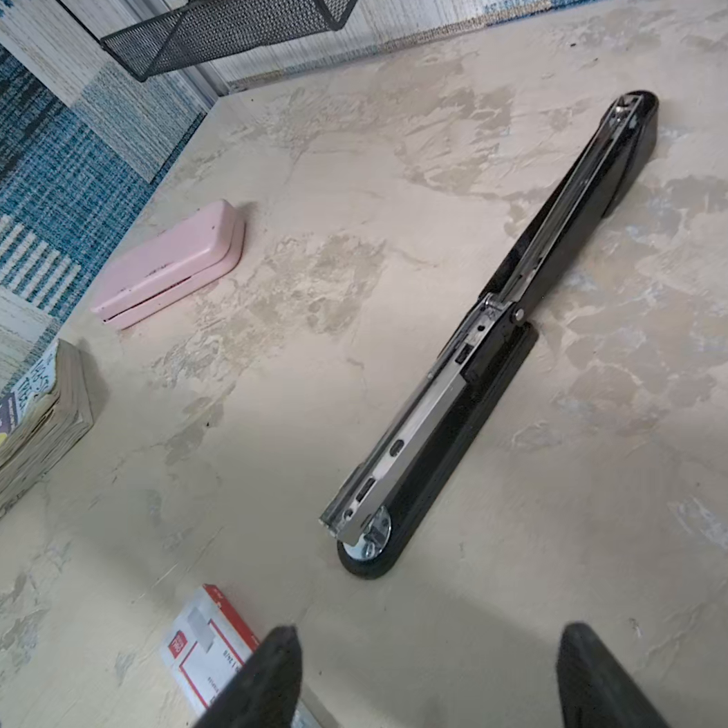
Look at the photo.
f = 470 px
- State which way the staple box at pixel (x=204, y=649) must move sideways for it to be horizontally centred in the photo.
a: right b: left
- a
- To get the staple box at pixel (x=204, y=649) over to the black stapler, would it have to go right or left in the image?
a: left b: right
- b
- Toward the black stapler in the image: is the staple box at pixel (x=204, y=649) moved up or down?
a: up b: down
- a
- i'm wondering: would 9 cm forward leave the fingertips short of the black stapler?
a: Yes b: No
- a
